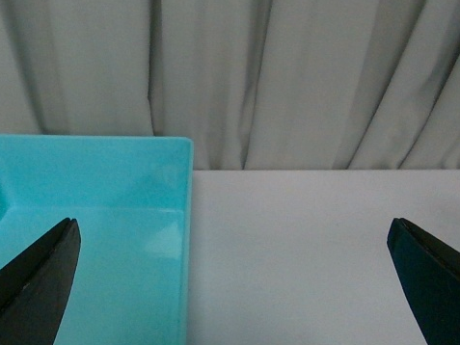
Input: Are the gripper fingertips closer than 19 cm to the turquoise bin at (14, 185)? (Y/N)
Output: N
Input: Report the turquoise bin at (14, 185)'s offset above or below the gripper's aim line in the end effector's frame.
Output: down by 21.3 cm
